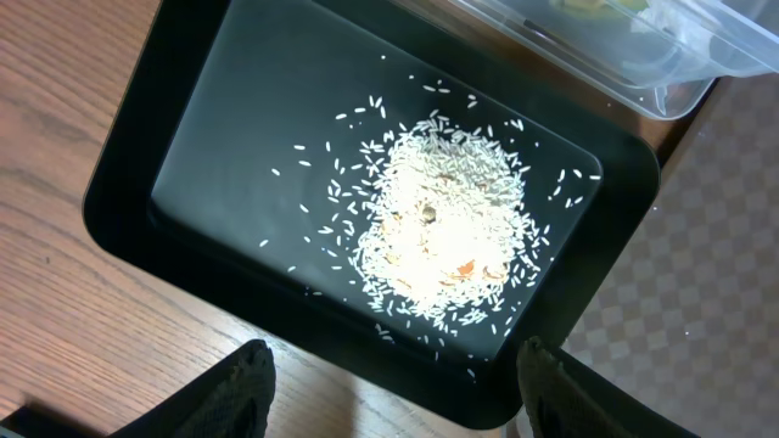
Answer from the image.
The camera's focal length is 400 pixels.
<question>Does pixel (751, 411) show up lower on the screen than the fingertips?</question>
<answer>yes</answer>
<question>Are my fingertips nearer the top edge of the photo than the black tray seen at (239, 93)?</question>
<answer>no</answer>
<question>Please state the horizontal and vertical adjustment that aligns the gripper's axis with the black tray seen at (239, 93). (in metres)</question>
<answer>left 0.093 m / up 0.036 m</answer>
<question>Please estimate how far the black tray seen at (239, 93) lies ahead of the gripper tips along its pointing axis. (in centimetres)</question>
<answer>17.8 cm</answer>
